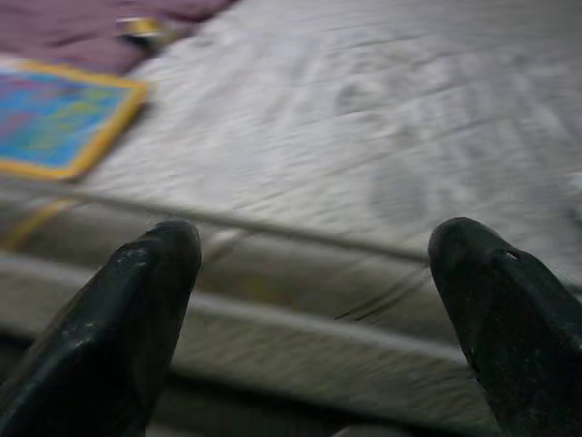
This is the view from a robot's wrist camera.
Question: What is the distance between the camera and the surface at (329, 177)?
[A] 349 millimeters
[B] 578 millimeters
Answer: A

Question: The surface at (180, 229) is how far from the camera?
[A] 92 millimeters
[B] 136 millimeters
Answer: A

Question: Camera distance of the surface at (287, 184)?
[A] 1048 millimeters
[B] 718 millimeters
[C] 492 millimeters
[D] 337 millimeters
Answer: D

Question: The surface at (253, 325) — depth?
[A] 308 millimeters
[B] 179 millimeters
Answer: A

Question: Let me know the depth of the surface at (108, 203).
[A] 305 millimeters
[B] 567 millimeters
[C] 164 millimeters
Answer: A

